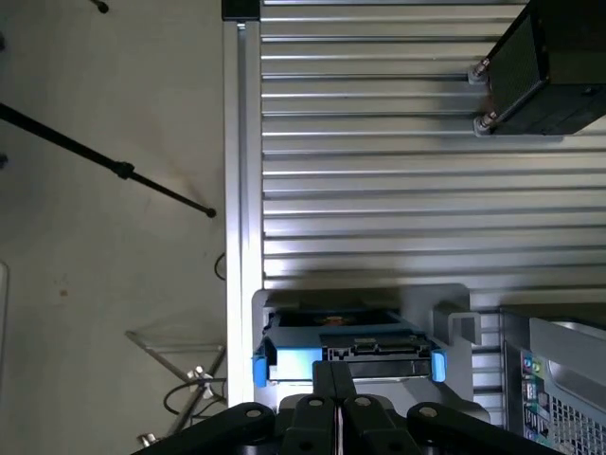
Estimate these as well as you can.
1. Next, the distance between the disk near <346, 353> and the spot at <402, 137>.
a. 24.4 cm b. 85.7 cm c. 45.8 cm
a
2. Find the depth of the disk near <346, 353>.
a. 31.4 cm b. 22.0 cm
b
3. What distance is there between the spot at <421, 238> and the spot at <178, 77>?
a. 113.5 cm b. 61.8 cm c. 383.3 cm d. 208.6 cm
a
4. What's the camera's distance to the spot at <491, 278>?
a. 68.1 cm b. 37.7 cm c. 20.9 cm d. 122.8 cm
b
